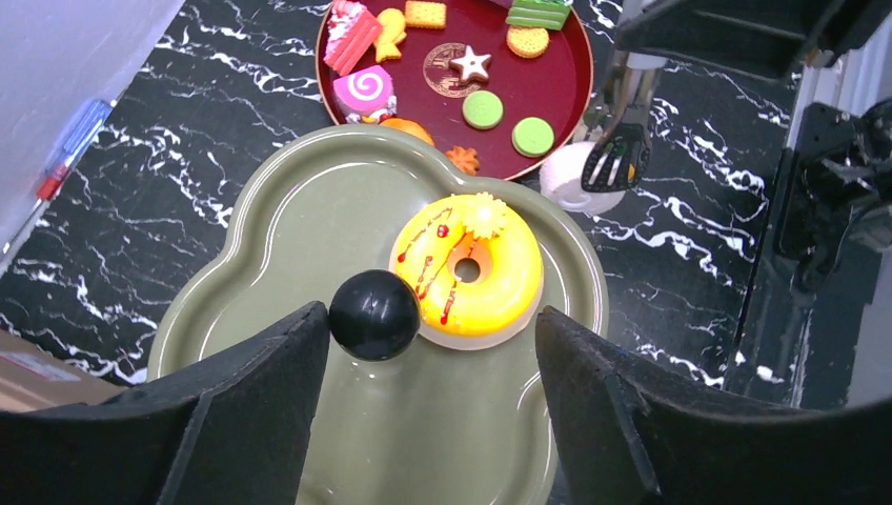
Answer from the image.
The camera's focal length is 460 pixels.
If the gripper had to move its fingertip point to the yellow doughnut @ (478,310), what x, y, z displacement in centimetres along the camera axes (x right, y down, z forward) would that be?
1.9, 0.4, 3.5

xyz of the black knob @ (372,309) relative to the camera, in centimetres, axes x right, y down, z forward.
-1.9, 1.6, 13.5

